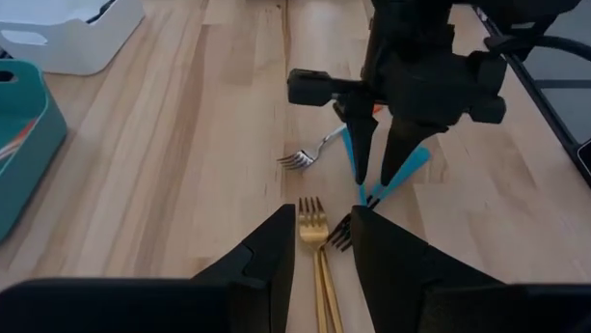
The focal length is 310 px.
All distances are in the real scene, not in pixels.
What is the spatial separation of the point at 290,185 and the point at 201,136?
0.418 ft

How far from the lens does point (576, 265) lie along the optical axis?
0.287m

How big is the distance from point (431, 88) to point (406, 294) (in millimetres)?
164

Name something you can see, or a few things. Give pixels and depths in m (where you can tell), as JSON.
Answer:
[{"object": "gold forks", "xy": [311, 223], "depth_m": 0.294}, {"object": "orange handle", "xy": [378, 108]}]

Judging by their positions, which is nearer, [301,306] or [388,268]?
[388,268]

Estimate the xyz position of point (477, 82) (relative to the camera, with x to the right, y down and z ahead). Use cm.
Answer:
(11.6, -5.3, 19.6)

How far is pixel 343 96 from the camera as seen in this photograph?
0.255 meters

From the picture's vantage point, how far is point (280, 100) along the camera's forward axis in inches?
16.26

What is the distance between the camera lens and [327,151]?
365mm

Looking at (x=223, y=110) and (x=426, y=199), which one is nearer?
(x=426, y=199)

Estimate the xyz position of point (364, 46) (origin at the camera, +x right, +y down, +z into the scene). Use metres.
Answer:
(0.108, -0.186, 0.484)

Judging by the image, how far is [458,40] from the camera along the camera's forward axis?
1.629 ft

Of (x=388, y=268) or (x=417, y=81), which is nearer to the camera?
(x=388, y=268)

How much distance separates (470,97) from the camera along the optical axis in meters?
0.199

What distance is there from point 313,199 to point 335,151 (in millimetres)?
70

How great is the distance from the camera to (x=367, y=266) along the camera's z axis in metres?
0.086

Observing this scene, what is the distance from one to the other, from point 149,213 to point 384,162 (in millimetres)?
240

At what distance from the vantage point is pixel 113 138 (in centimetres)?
37.5
